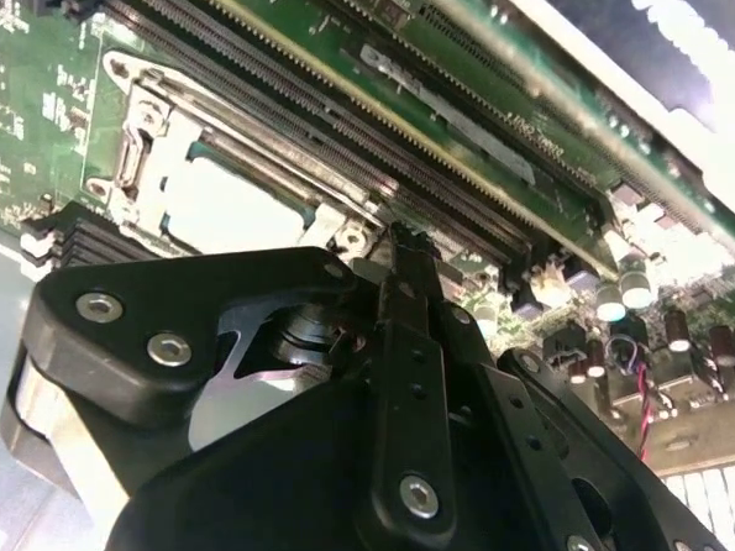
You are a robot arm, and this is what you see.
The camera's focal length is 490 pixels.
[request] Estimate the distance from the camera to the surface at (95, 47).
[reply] 5.3 inches
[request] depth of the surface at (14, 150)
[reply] 6.8 inches
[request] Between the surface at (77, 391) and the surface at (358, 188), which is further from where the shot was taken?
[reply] The surface at (358, 188)
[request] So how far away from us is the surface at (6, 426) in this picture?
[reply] 3.2 inches
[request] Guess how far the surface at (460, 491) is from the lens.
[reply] 2.9 inches
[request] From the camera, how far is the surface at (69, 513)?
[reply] 7.0 inches
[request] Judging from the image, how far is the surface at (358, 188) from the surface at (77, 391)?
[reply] 3.8 inches
